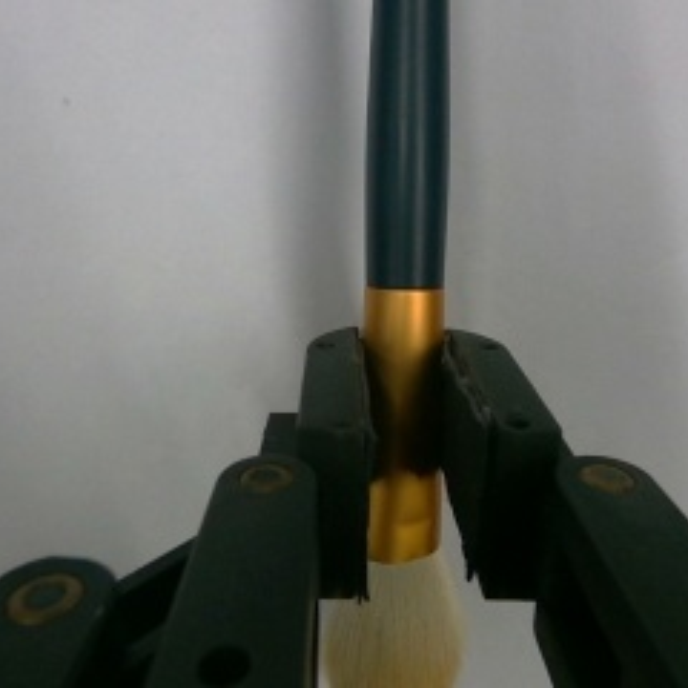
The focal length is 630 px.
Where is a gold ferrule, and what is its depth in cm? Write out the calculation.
Position in the image: (402, 322)
Edge pixels: (402, 290), (402, 560)
Size in the image = 560 - 290 = 270 px
Actual size ≈ 3.8 cm
Distance from the camera = focal length × actual size / size in the image = 630 × 3.8 / 270 = 8.9 cm
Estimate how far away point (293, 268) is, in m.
0.126
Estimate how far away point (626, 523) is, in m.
0.061
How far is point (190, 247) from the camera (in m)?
0.122
